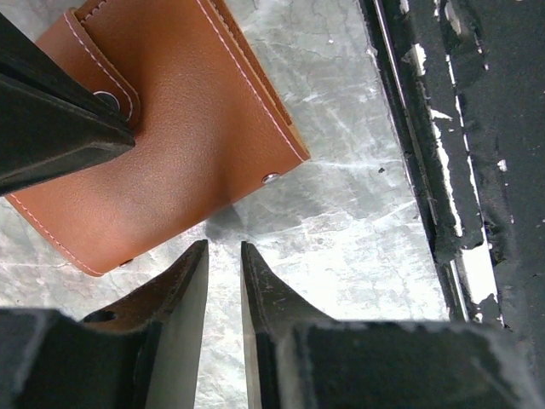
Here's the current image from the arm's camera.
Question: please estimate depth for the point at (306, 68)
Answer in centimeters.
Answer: 12.7cm.

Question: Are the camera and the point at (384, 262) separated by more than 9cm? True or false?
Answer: True.

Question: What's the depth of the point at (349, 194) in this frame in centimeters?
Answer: 14.7cm.

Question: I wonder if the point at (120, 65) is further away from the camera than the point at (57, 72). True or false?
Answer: True.

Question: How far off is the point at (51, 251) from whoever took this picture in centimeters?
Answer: 16.2cm.

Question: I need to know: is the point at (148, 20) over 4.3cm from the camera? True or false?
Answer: True.

